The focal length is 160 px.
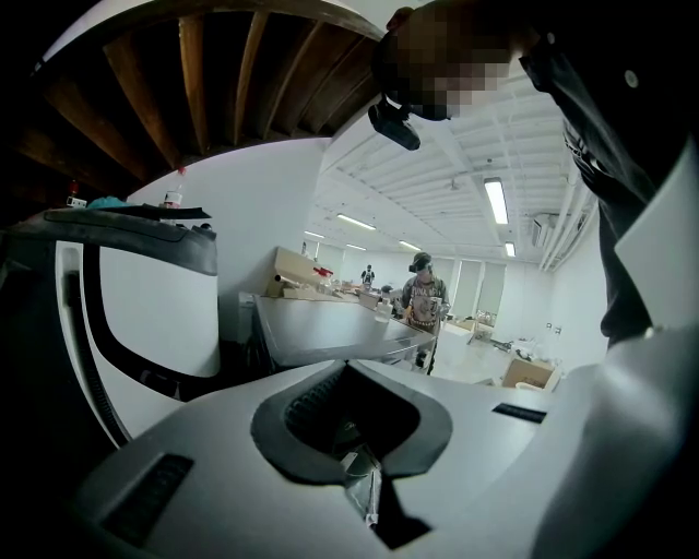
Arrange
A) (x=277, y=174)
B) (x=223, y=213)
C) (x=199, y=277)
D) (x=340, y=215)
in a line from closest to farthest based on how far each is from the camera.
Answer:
(x=199, y=277) < (x=223, y=213) < (x=277, y=174) < (x=340, y=215)

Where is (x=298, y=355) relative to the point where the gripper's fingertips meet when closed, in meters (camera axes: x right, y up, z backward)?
(-0.100, -0.097, -0.196)

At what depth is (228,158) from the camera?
107.4 cm

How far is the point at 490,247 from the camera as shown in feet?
11.40

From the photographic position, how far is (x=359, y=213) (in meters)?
3.91

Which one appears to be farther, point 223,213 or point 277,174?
point 277,174

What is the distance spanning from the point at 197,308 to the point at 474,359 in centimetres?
352.4

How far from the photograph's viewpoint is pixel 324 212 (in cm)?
411.4

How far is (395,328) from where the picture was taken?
62.8 cm

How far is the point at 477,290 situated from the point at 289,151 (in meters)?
5.19

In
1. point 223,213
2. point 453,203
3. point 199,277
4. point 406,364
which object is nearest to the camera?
point 199,277

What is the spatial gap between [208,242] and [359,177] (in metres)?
2.75

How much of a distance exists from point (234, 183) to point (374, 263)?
4588 millimetres

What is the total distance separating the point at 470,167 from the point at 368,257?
13.336 feet

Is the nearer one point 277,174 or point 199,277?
point 199,277

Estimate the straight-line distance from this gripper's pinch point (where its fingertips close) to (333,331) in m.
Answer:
0.38

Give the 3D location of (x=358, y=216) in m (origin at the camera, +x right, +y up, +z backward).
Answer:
(0.357, 1.622, -4.031)

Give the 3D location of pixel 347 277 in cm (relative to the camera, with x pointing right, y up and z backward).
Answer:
(10.5, 8.0, -558.6)

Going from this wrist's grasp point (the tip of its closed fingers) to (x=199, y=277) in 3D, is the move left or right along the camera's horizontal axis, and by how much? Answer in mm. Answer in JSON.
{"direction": "left", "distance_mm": 340}

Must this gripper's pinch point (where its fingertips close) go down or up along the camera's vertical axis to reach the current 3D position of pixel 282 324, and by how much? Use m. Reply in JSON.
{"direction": "down", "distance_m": 0.074}

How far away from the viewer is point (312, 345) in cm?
36.1

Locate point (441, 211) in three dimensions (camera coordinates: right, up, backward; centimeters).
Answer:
(190.7, 136.0, -283.1)

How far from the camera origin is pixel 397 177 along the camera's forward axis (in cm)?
224.4

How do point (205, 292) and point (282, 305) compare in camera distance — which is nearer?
point (205, 292)

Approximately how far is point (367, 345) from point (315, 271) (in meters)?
0.84

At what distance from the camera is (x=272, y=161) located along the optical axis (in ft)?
4.30

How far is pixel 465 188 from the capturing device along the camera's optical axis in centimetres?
190.9
